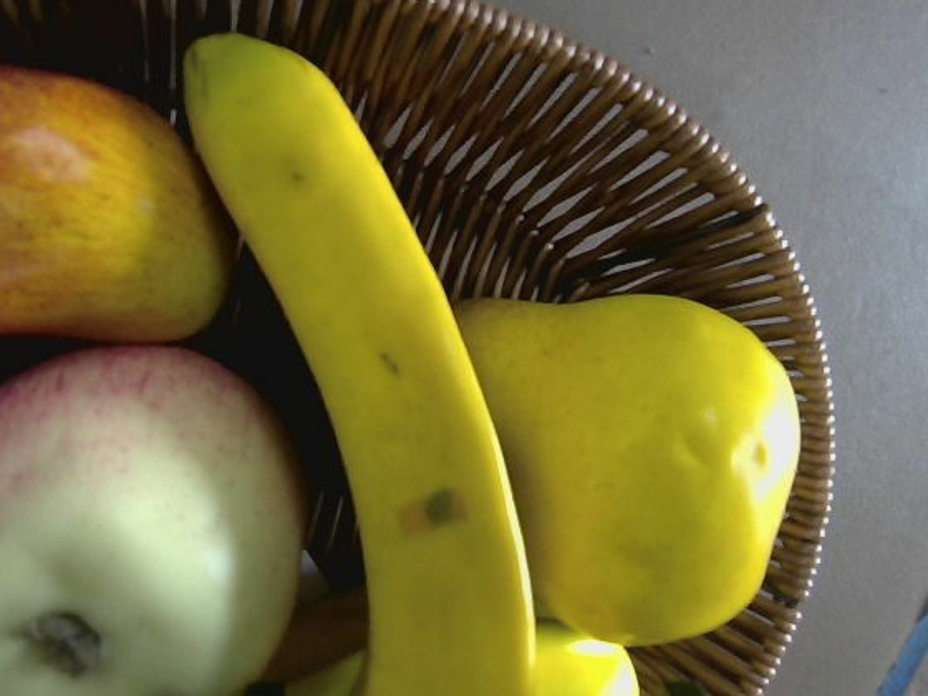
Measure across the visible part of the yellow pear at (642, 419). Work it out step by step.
Real size ~ 7.1 cm
Edges: (609, 299), (703, 633)
Size in the image = sqrt((703 - 609)**2 + (633 - 299)**2) = 347 px
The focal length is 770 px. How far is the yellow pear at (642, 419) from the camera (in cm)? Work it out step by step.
Distance from the camera = focal length * real size / size in the image = 770 * 7.1 / 347 = 15.8 cm
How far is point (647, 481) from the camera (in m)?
0.14
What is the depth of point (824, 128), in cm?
22.3
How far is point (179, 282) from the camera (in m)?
0.15
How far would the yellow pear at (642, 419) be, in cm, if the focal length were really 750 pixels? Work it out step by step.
Distance from the camera = focal length * real size / size in the image = 750 * 7.1 / 347 = 15.3 cm
